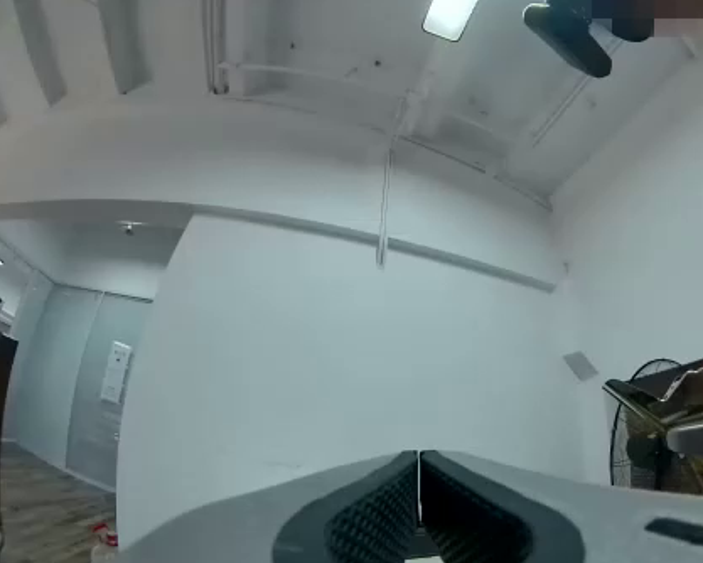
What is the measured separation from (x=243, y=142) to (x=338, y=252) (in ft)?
3.573

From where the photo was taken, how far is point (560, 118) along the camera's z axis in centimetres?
143.5

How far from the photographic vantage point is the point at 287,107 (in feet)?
6.425

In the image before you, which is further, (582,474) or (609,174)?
(609,174)

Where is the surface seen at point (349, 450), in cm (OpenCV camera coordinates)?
(-3.3, 65.9, 87.2)

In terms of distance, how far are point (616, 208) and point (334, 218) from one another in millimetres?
1888

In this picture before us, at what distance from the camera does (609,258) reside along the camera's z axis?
1151mm

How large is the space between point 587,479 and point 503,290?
1.295 metres

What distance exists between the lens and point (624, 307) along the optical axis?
0.957 metres

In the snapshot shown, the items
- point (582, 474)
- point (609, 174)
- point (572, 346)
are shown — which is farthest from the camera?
point (609, 174)

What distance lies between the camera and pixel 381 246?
1359mm

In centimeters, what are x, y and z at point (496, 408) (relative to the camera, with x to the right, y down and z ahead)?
(68.9, 61.2, 99.1)

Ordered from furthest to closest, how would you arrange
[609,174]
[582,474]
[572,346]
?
[609,174], [572,346], [582,474]

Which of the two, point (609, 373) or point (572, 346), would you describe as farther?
point (572, 346)

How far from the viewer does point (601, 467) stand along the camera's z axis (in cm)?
72.8

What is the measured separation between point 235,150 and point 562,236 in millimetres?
2455

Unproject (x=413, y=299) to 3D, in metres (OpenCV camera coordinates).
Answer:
(0.313, 0.086, 1.260)

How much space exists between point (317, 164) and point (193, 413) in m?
1.495

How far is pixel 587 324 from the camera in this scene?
117.8 cm

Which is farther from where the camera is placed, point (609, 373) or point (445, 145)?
point (445, 145)

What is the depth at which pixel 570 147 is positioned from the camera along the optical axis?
154.8 cm

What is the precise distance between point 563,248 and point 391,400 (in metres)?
1.781

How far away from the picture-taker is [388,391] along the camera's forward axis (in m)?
1.008
